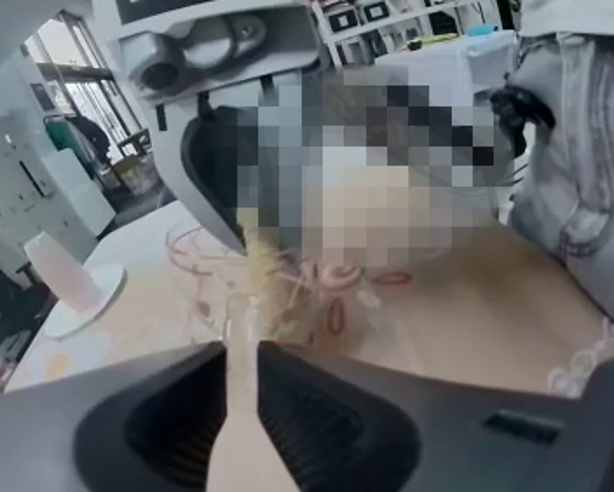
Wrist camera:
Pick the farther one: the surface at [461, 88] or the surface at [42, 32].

The surface at [42, 32]

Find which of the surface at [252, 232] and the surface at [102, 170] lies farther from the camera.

The surface at [102, 170]

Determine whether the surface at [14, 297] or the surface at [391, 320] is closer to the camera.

The surface at [391, 320]

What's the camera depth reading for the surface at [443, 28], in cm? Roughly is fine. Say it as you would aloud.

Two hundred ninety-seven centimetres

